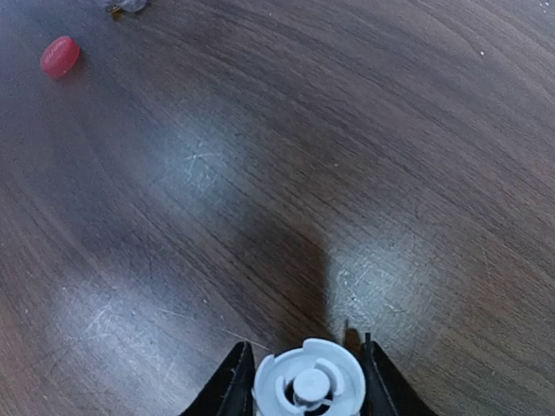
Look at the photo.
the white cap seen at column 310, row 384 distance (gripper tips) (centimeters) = 1.2
